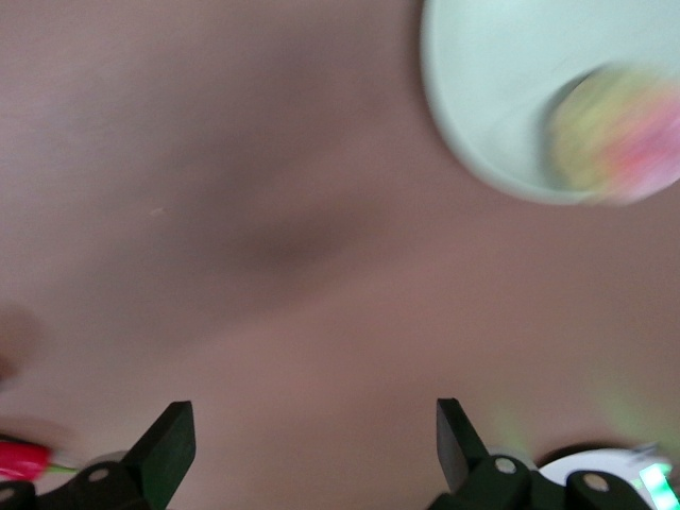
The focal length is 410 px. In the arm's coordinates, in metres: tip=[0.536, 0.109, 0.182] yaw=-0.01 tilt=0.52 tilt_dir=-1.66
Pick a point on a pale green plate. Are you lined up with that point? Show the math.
Pale green plate: at (477, 74)
Going straight down, the gripper lands at: (335, 193)
Offset right in the picture: about 0.089 m
Offset up in the picture: about 0.086 m
Picture right, in the arm's axes = (cos(yaw), sin(yaw)) = (cos(-0.01), sin(-0.01)) = (1.000, -0.010)
Picture up, in the arm's axes = (-sin(yaw), cos(yaw)) = (0.010, 1.000)
Move = offset right * picture right + offset up * picture up = 0.089 * (1.000, -0.010) + 0.086 * (0.010, 1.000) = (0.090, 0.085) m
Target = tip + move = (0.536, 0.109) + (0.090, 0.085) = (0.626, 0.194) m
Length of the move = sqrt(0.090^2 + 0.085^2) = 0.124 m
Lined up (within 0.02 m)? 0.124 >= 0.02, so no
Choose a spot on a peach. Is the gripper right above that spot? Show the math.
Peach: at (616, 133)
Going straight down, the gripper lands at: (335, 193)
Offset right in the picture: about 0.174 m
Offset up in the picture: about 0.058 m
Picture right, in the arm's axes = (cos(yaw), sin(yaw)) = (cos(-0.01), sin(-0.01)) = (1.000, -0.010)
Picture up, in the arm's axes = (-sin(yaw), cos(yaw)) = (0.010, 1.000)
Move = offset right * picture right + offset up * picture up = 0.174 * (1.000, -0.010) + 0.058 * (0.010, 1.000) = (0.175, 0.056) m
Target = tip + move = (0.536, 0.109) + (0.175, 0.056) = (0.711, 0.165) m
Length of the move = sqrt(0.175^2 + 0.056^2) = 0.184 m
Lined up (within 0.02 m)? 0.184 >= 0.02, so no
